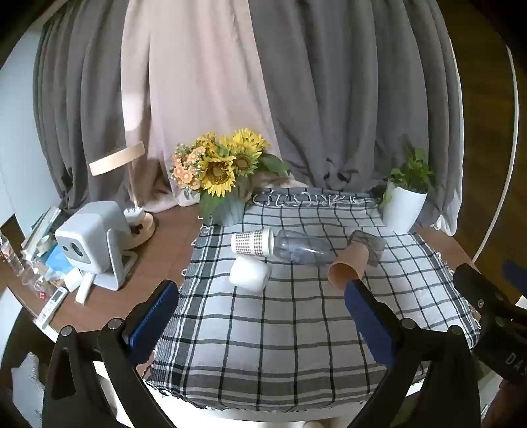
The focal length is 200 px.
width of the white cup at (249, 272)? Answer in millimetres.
roughly 74 millimetres
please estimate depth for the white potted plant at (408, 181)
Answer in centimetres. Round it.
roughly 46 centimetres
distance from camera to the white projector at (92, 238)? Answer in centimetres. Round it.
roughly 31 centimetres
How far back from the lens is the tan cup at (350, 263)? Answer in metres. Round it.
roughly 0.36 metres
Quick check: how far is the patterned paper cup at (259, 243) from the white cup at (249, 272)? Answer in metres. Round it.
roughly 0.09 metres
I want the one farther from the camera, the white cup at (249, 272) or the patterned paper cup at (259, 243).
the patterned paper cup
